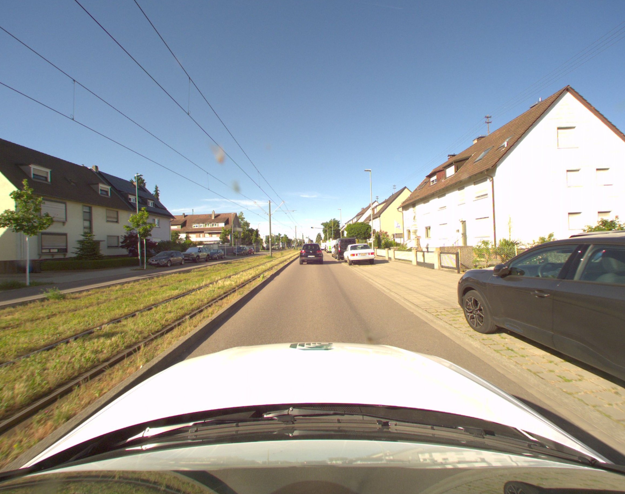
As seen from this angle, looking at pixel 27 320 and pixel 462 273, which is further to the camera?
pixel 27 320

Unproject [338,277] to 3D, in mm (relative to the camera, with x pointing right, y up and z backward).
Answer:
(1162, -1346, -12044)

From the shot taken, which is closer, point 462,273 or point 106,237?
point 462,273

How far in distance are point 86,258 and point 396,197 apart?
42321 millimetres

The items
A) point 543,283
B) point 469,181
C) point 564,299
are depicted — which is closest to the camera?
point 564,299

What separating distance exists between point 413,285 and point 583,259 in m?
6.34

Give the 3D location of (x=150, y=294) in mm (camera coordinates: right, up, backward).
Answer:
(-5252, -1519, -8436)

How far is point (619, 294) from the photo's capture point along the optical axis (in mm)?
2288

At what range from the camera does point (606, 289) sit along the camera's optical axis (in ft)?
7.85

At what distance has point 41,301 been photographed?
7.86 metres

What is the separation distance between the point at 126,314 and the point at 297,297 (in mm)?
4235

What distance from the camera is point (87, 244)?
22.5 m

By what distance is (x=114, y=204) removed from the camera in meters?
29.9

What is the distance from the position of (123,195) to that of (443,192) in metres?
37.2

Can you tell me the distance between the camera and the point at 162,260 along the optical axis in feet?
76.1

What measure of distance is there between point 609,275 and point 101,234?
36250mm

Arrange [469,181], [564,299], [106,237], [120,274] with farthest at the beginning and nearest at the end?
[106,237]
[469,181]
[120,274]
[564,299]

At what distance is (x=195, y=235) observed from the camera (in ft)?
246

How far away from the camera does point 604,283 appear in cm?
242

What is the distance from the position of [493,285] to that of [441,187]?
22.7m

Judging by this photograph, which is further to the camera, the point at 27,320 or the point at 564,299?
the point at 27,320

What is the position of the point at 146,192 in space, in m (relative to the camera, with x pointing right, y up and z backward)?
(-26.44, 8.61, -41.22)

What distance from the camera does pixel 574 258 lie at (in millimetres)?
2831
